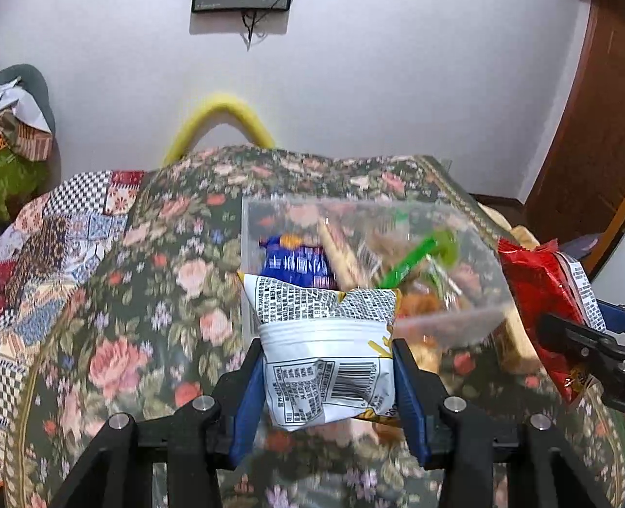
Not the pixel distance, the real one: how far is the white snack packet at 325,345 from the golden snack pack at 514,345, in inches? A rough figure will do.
Roughly 10in in a straight line.

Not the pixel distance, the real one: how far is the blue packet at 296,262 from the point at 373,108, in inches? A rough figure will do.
Roughly 53in in a straight line.

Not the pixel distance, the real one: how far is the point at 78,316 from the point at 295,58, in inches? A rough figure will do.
Roughly 50in in a straight line.

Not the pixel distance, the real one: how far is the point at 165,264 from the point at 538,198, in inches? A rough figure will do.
Roughly 93in in a straight line.

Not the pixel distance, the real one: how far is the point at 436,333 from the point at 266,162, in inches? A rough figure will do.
Roughly 20in in a straight line.

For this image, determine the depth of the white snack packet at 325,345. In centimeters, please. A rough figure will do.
That's 9cm.

